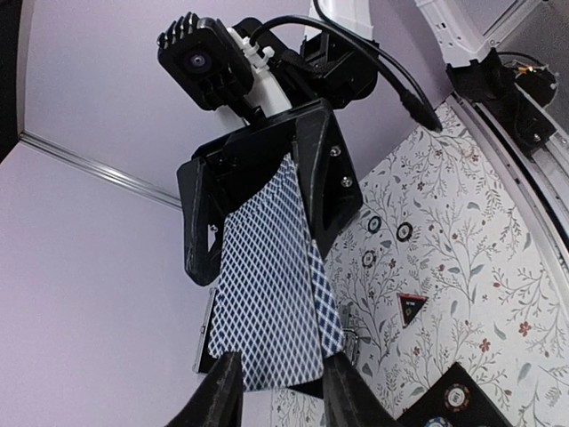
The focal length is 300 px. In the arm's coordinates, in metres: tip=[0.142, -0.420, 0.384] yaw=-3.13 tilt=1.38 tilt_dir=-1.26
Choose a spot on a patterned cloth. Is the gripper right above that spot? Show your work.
Patterned cloth: pixel (273, 284)
Going straight down, the gripper lands at: (289, 364)
Error right in the picture ≈ -0.006 m
Error up in the picture ≈ 0.034 m
Picture right, in the arm's axes = (cos(yaw), sin(yaw)) = (cos(-3.13), sin(-3.13)) = (-1.000, -0.012)
Picture up, in the arm's axes = (-sin(yaw), cos(yaw)) = (0.012, -1.000)
Move = error right × picture right + error up × picture up = -0.006 × (-1.000, -0.012) + 0.034 × (0.012, -1.000) = (0.006, -0.034) m
Target = tip + move = (0.142, -0.420) + (0.006, -0.034) = (0.148, -0.454) m
Length of the move = √(0.006² + (-0.034)²) = 0.035 m
Lined up (within 0.02 m)? 0.035 ≥ 0.02, so no
